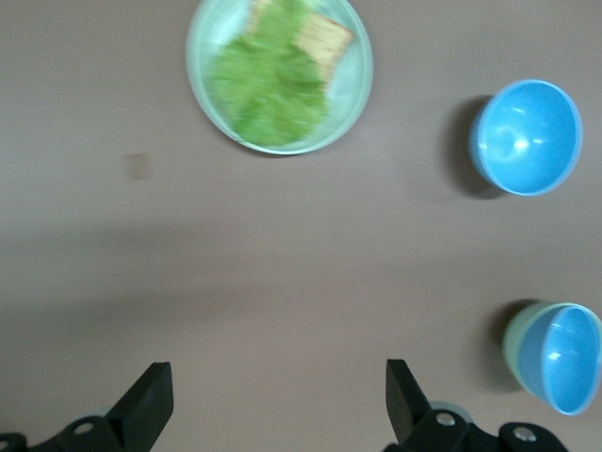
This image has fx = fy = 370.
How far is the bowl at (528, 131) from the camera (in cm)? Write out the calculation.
Physical span ≈ 13.5 cm
Edges: (487, 180), (569, 98)
Span in pixels = √((569 - 487)² + (180 - 98)²) = 116 px
Depth = focal length × physical span / span in pixels = 370 × 13.5 / 116 = 43.1 cm
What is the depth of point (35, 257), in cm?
41.0
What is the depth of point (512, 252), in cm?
50.7
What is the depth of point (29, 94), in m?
0.390
